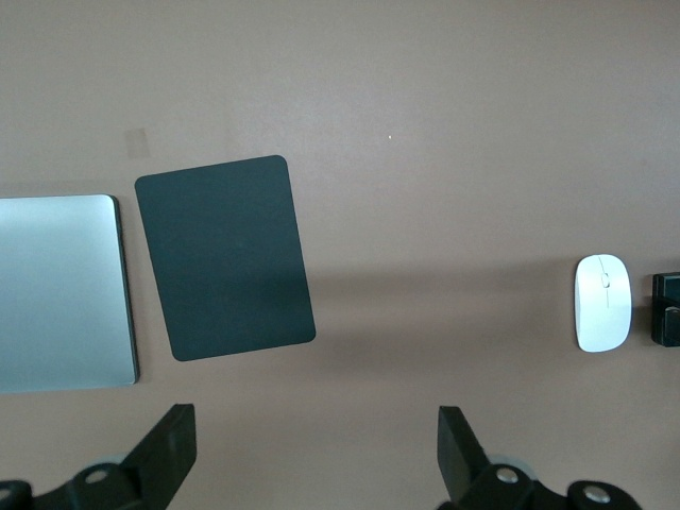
Q: How far is the spot at pixel (541, 38) from where the picture was taken?
A: Approximately 42.8 centimetres.
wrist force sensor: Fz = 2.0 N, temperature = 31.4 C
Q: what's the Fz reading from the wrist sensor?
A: The wrist sensor reads an Fz of 2.0 N.
Q: Check: the spot at pixel (166, 394) nearer than 100 centimetres to camera?
A: yep
Q: Let me know the depth of the spot at pixel (523, 494).
A: Depth: 9.6 centimetres.
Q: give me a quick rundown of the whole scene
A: Looking down at a plain beige-grey surface with a flat silver device at the left edge and a dark mouse pad next to it. A mouse sits over on the right, beside a small black object cut off by the frame. Two black gripper fingers come in from the bottom.
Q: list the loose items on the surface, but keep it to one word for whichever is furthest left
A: laptop
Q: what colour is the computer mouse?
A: white
Q: Estimate the camera's range to the closed silver laptop located at (60, 292).
A: Roughly 43.6 centimetres from the viewpoint.
